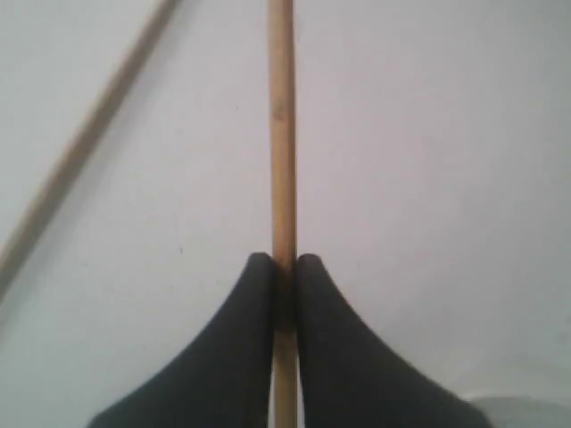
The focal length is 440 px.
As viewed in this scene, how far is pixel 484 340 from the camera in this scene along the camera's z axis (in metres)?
0.223

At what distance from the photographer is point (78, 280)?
0.214m

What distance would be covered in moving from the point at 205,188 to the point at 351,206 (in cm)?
7.3

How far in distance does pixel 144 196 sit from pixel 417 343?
152 millimetres

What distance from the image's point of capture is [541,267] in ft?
0.737

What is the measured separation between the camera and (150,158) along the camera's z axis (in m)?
0.213

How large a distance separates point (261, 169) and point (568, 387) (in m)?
0.189

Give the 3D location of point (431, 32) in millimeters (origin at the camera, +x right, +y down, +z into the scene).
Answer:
(71, -79, 215)

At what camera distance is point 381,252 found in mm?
220

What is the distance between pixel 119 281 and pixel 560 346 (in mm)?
223

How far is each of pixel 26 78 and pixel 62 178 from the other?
0.050 meters

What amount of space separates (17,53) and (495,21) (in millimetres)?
229

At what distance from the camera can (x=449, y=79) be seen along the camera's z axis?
21.8 centimetres

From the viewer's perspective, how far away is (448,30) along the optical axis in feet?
0.708

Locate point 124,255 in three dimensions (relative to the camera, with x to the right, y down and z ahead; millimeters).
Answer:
(-78, 29, 214)

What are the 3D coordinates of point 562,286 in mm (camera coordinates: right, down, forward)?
(141, 46, 225)

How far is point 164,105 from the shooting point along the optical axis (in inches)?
8.35

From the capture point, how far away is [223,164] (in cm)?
21.5
